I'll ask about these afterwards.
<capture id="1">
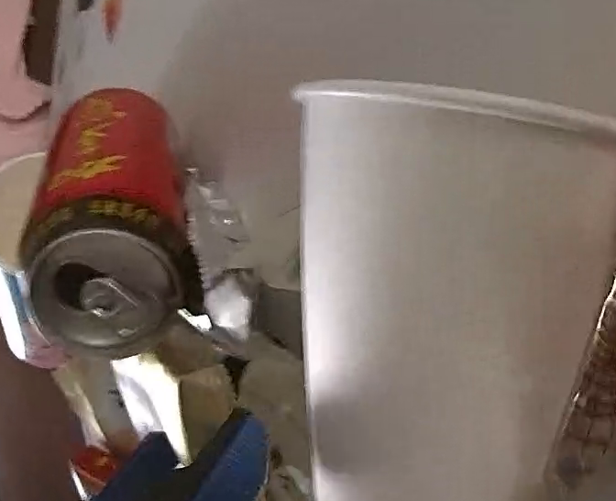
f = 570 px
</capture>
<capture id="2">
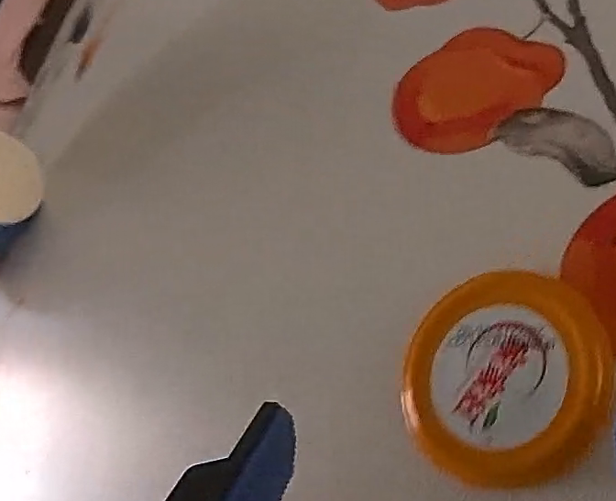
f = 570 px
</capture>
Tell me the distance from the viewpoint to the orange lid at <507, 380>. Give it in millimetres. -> about 132 mm
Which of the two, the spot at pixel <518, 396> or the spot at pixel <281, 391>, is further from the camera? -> the spot at pixel <281, 391>
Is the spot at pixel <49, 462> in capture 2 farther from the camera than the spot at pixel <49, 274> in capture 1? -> yes
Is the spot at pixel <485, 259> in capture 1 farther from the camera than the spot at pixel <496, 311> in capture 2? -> no
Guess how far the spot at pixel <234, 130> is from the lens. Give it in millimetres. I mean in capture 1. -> about 225 mm
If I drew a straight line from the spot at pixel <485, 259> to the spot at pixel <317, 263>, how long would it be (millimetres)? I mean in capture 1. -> about 32 mm
